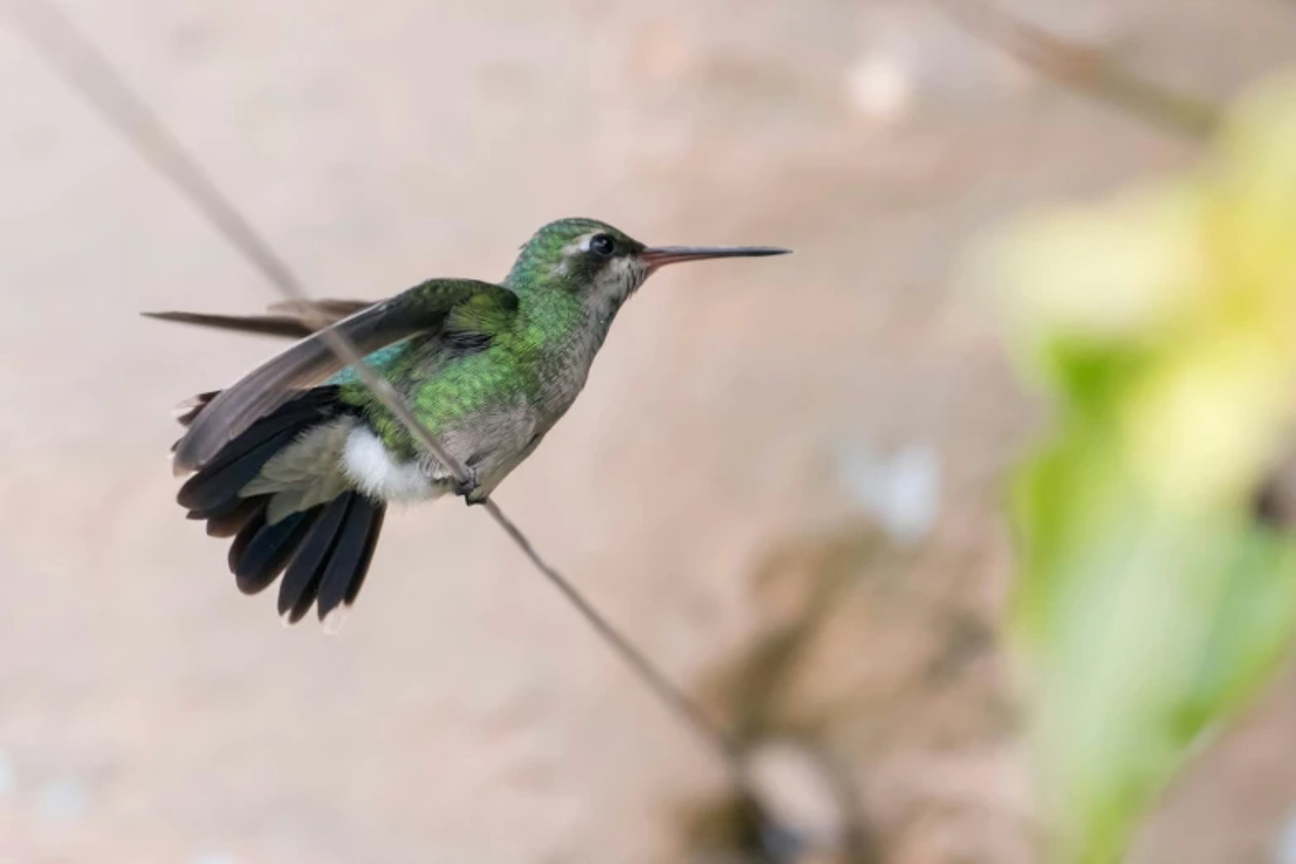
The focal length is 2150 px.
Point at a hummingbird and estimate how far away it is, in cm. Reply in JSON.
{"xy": [447, 373], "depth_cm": 29.3}
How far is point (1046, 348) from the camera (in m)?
0.24
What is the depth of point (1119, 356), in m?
0.24
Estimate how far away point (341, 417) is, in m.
0.29
